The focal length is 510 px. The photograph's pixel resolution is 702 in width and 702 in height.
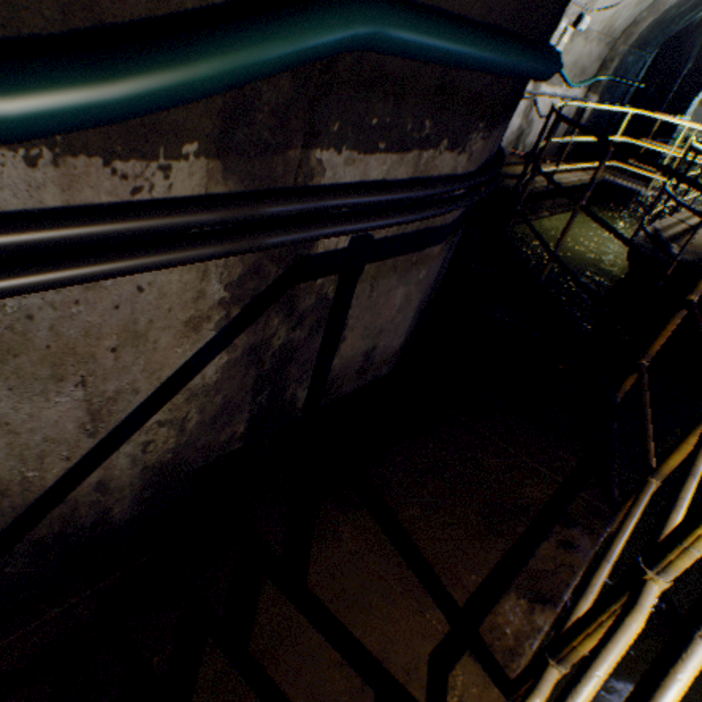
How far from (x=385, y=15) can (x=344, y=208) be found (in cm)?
56

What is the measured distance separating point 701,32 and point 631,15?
6635 mm

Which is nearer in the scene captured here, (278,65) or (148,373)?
(278,65)

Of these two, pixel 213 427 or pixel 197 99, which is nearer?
pixel 197 99

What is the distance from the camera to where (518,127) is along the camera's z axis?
10.9 m

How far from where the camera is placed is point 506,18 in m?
2.07

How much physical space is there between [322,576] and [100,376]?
1072 millimetres

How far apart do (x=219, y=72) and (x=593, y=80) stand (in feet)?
43.3

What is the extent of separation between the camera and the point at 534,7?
7.11 feet

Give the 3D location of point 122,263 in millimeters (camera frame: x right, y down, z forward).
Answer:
(-559, -208, 1203)

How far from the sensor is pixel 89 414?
4.86 ft

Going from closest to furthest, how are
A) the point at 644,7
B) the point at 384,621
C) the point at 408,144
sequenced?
the point at 384,621, the point at 408,144, the point at 644,7

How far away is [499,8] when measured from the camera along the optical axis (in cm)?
200

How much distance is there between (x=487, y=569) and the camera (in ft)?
6.80

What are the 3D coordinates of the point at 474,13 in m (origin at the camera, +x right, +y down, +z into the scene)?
(0.40, -1.12, 1.91)

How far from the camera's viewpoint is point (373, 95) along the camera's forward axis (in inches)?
68.4

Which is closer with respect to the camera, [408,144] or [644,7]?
[408,144]

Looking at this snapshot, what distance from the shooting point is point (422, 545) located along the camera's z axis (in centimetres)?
208

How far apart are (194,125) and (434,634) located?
1776mm

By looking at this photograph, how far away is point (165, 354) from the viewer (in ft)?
5.28

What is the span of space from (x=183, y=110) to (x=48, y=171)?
355mm

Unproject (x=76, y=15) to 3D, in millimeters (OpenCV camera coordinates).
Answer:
(-520, -625, 968)

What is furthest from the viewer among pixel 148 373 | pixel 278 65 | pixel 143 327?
pixel 148 373
